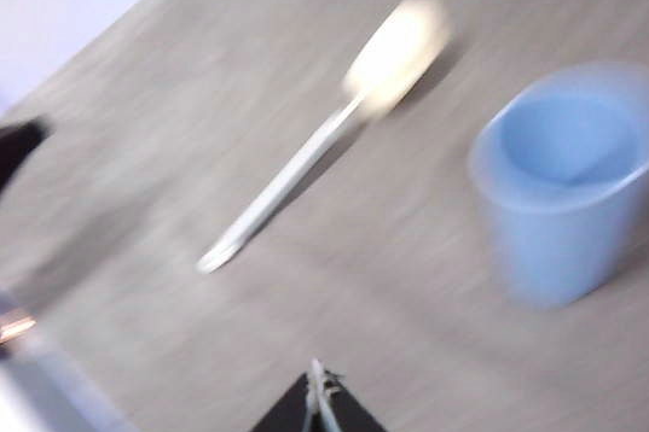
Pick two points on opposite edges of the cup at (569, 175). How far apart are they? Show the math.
True size ≈ 9.2 cm
Endpoints: (480, 132), (639, 210)
Size in the image = √((639 - 480)² + (210 - 132)²) = 177 px
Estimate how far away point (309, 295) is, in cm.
40.9
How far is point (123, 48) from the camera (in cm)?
74.1
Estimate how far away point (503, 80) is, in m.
0.474
